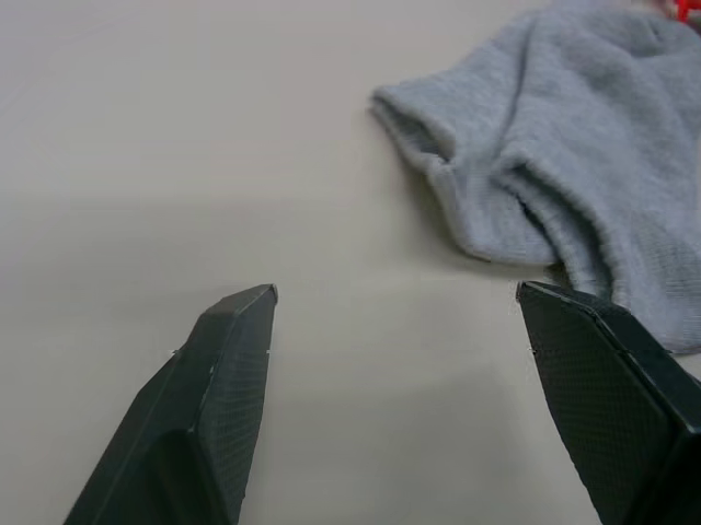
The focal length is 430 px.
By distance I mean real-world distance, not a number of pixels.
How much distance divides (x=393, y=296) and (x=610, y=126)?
14.2 cm

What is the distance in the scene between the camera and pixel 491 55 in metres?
0.207

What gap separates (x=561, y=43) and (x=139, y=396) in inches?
9.97

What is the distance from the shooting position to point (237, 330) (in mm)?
74

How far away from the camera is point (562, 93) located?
0.197m

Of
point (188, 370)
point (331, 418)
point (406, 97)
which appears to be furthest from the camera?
point (406, 97)

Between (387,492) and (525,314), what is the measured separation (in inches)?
1.93

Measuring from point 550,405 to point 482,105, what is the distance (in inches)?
5.25

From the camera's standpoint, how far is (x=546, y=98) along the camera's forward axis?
19.1 centimetres

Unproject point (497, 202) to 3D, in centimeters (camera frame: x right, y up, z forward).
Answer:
(5.1, 2.0, 14.7)

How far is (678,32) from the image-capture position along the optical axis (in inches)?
9.85

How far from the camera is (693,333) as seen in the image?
0.134 meters

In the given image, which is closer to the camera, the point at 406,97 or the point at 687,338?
the point at 687,338

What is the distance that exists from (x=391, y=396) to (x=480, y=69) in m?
0.161

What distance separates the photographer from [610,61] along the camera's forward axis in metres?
0.213

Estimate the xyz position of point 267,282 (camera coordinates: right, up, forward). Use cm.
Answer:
(-2.3, -0.6, 12.1)

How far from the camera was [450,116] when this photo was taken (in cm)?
16.8

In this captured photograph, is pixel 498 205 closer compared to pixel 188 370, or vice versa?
pixel 188 370

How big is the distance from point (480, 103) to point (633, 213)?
0.073m

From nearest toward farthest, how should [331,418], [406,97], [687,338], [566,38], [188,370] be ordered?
[188,370] → [331,418] → [687,338] → [406,97] → [566,38]

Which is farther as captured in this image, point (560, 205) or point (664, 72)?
point (664, 72)

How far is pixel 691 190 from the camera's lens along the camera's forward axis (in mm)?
177

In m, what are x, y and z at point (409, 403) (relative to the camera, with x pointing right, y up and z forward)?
(0.015, -0.034, 0.104)
